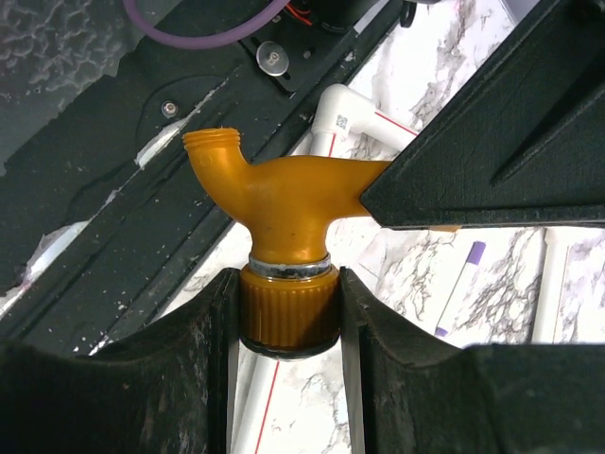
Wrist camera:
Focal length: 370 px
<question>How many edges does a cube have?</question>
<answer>12 edges</answer>
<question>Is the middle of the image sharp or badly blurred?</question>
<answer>Fairly sharp</answer>
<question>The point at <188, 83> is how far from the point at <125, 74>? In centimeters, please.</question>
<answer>4.6 centimetres</answer>
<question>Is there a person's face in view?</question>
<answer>No, there is no face in view.</answer>
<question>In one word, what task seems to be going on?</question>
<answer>Grasping</answer>
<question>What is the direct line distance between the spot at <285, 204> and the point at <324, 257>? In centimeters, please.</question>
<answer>2.5 centimetres</answer>
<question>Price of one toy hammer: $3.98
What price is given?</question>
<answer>$3.98</answer>
